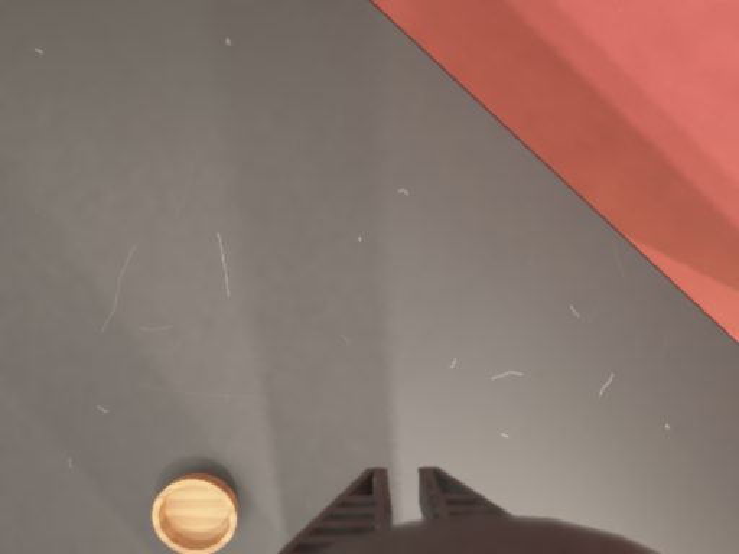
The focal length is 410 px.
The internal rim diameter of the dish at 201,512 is 1.8 inches.
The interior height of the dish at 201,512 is 0.3 inches.
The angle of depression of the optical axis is 81 degrees.
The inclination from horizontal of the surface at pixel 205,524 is 0 degrees.
